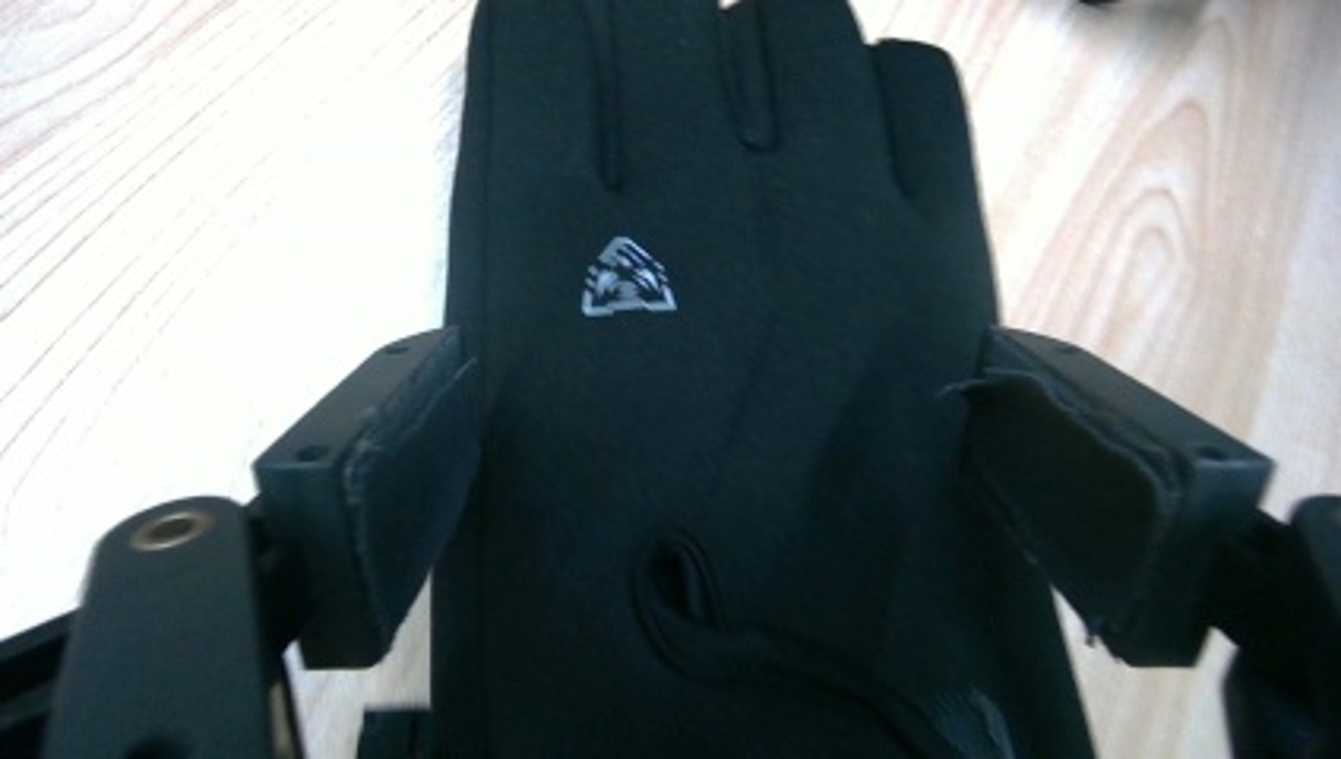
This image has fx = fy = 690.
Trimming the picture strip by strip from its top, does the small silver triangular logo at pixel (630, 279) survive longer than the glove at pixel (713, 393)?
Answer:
No.
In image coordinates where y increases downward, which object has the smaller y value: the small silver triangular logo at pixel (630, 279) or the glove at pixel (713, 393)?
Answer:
The small silver triangular logo.
